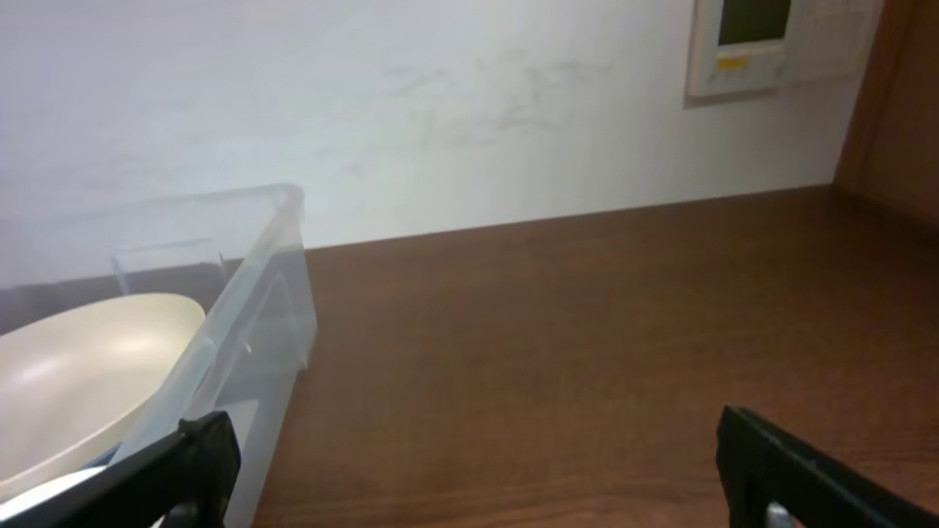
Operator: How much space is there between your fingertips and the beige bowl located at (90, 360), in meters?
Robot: From the fingertips, the distance to the beige bowl located at (90, 360) comes to 0.416 m.
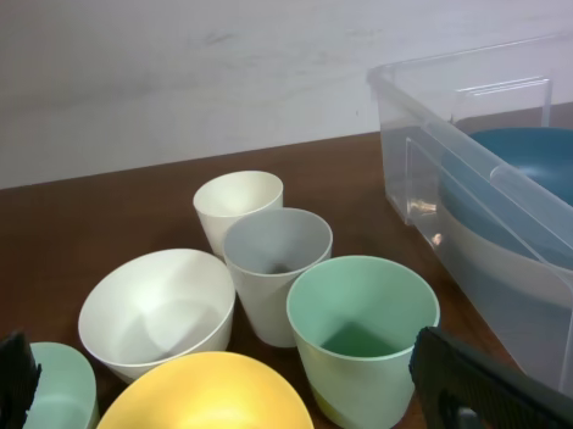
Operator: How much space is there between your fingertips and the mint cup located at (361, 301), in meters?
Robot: From the fingertips, the distance to the mint cup located at (361, 301) comes to 0.183 m.
